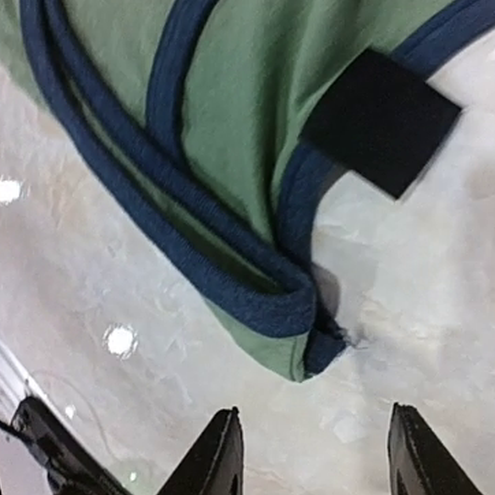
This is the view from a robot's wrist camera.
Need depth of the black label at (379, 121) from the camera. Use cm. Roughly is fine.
The black label at (379, 121) has a depth from the camera of 15 cm.
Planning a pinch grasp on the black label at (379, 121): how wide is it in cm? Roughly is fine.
The real width of the black label at (379, 121) is roughly 4 cm.
